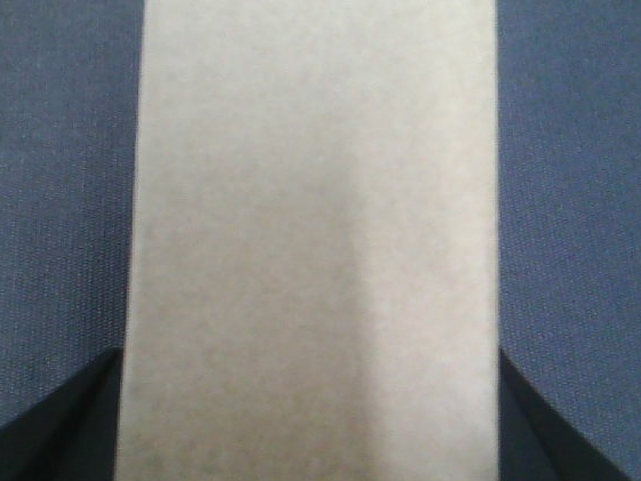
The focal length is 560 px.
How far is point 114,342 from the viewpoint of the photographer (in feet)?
0.78

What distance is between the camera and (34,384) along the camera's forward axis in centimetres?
23.1

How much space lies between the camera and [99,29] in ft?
0.91

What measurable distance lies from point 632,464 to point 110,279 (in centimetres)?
23.9

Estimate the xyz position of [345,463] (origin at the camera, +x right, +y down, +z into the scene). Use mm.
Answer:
(3, 29, 75)

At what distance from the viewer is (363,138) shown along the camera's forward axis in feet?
0.27

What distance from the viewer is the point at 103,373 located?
0.10 meters

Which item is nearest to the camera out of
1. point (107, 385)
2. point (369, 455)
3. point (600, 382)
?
point (369, 455)

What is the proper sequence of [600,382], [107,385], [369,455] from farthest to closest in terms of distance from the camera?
[600,382], [107,385], [369,455]

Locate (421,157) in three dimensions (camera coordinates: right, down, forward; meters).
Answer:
(0.014, -0.012, 0.081)

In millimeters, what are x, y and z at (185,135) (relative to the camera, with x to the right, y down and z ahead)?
(-19, -15, 79)

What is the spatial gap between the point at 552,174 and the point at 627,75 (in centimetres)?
7.4

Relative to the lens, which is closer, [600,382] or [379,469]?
[379,469]

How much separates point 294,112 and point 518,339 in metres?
0.21

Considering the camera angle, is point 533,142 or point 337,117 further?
point 533,142

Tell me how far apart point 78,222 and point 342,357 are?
0.695ft

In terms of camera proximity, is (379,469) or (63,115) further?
(63,115)

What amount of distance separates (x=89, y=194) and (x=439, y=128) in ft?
0.71

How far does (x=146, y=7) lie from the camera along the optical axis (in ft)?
0.27

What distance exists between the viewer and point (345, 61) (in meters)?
0.08

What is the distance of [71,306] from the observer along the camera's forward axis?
0.24 metres

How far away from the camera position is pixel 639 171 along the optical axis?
28.7 cm

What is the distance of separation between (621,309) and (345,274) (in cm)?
23.3
